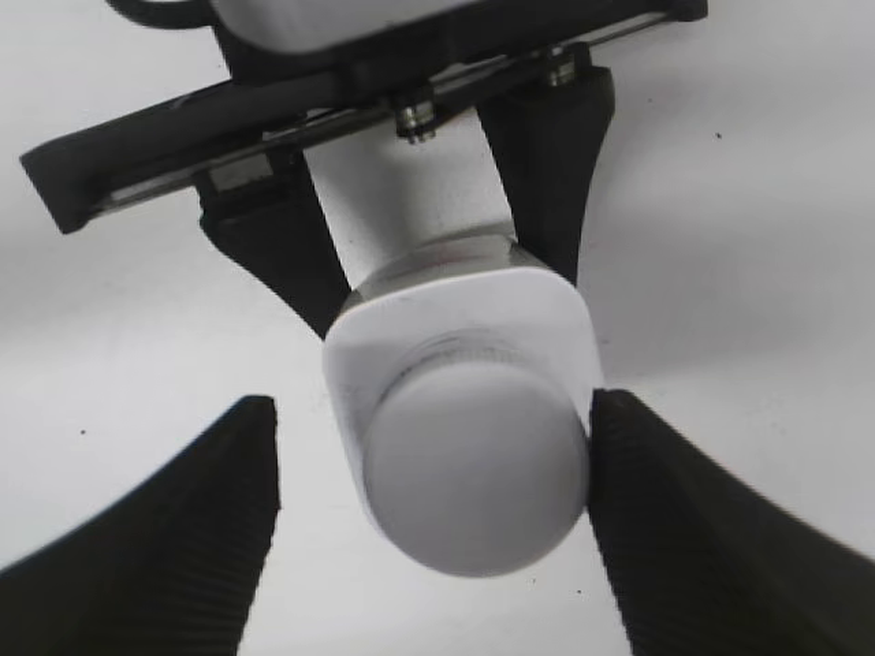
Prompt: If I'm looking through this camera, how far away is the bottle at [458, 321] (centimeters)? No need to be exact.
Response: 13

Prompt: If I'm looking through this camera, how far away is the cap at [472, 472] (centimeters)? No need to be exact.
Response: 11

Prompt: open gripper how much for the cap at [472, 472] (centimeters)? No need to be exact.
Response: 4

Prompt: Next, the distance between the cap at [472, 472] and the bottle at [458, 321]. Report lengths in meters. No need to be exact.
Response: 0.03

